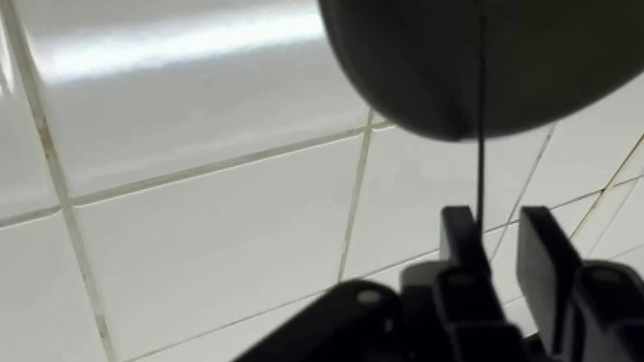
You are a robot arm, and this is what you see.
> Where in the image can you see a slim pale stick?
Not found
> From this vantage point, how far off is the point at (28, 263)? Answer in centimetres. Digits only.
23.9
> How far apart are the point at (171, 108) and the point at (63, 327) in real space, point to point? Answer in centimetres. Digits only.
11.5
